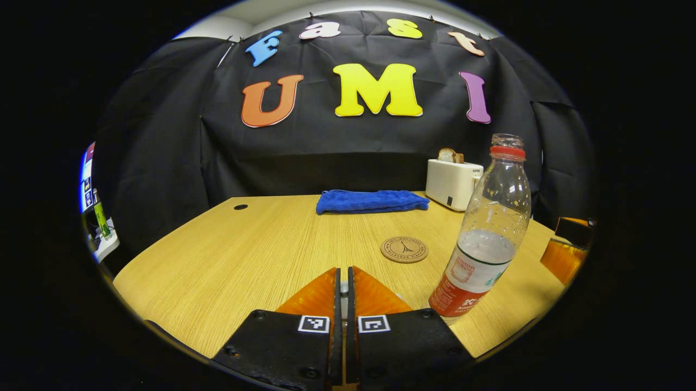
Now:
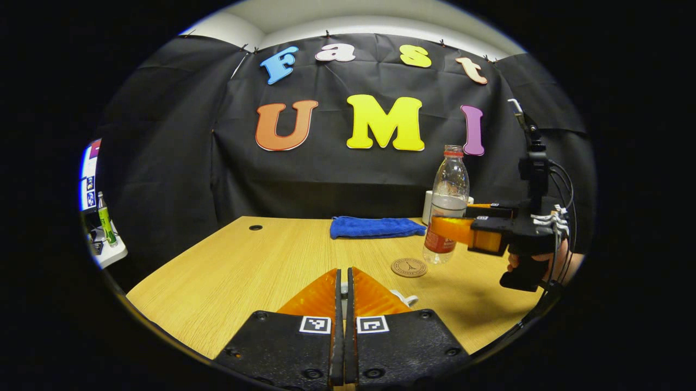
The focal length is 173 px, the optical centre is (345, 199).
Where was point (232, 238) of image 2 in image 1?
[217, 220]
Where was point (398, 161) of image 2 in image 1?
[394, 127]
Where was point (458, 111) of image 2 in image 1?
[456, 77]
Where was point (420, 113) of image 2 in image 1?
[414, 78]
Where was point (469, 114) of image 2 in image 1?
[469, 81]
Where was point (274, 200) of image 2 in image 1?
[263, 178]
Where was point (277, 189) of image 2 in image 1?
[265, 167]
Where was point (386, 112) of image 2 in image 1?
[376, 78]
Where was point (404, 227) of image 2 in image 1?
[402, 200]
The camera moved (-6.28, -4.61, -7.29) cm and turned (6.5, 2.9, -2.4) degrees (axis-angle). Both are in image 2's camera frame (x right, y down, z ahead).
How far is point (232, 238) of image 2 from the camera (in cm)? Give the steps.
Match in image 1: (217, 220)
Lens distortion: too large to triangulate
Estimated depth ≈ 46.5 cm
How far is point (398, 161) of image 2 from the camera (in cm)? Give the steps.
Match in image 1: (394, 127)
Lens distortion: too large to triangulate
Estimated depth ≈ 70.0 cm
